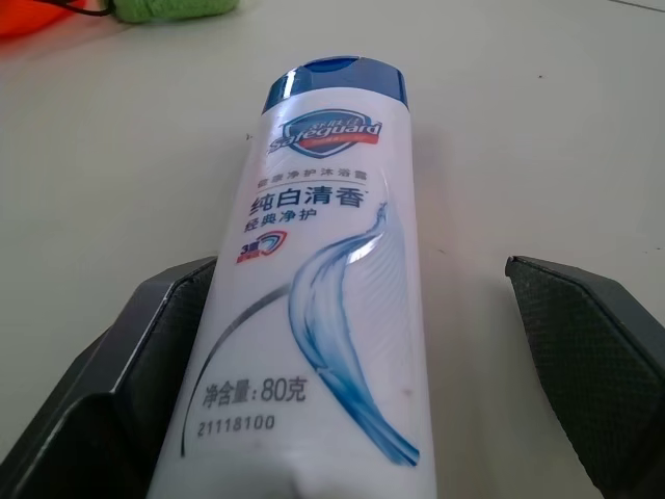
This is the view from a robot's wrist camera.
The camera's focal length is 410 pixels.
- camera-to-point (261, 298) distance (centimetres): 7
- point (264, 192) camera range (centimetres): 8
- point (353, 132) depth value (centimetres): 10
- how much farther point (449, 209) is than point (211, 402) (centimetres): 5
- d(point (264, 192), point (261, 298)) (centimetres): 3
- point (335, 77) z distance from camera (centimetres): 11
- measured depth of point (261, 285) (centimetres): 7
